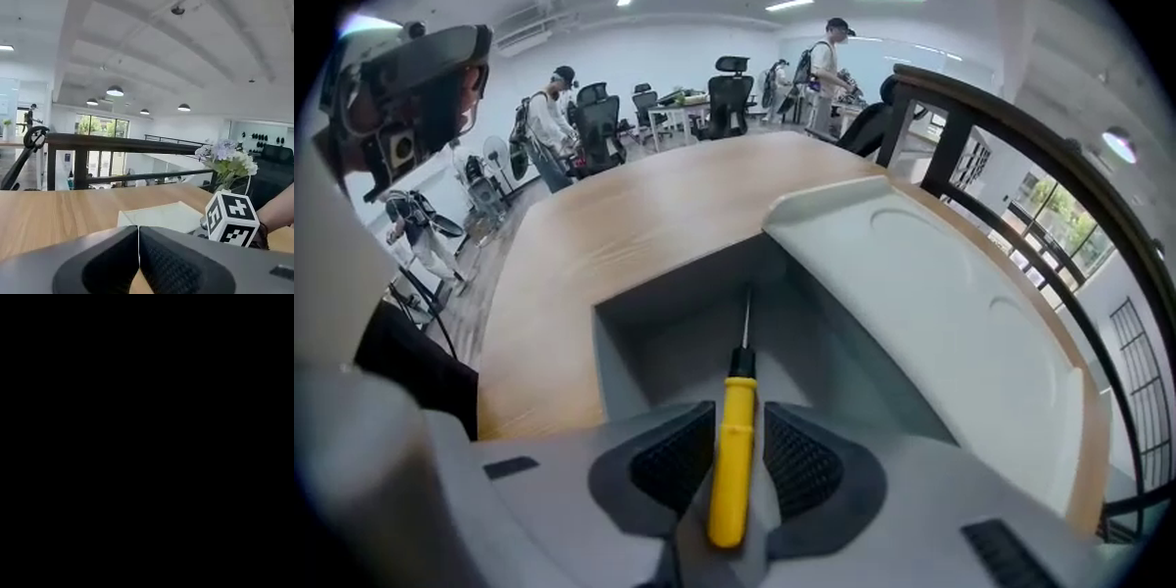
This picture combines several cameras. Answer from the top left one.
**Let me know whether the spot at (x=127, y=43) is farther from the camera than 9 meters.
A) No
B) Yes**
A

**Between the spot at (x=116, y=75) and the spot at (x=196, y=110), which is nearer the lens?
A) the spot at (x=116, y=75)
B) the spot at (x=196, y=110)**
A

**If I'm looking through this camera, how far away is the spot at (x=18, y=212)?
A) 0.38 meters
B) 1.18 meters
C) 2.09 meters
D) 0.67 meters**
A

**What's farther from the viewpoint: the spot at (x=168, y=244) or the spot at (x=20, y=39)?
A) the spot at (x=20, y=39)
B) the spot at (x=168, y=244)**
A

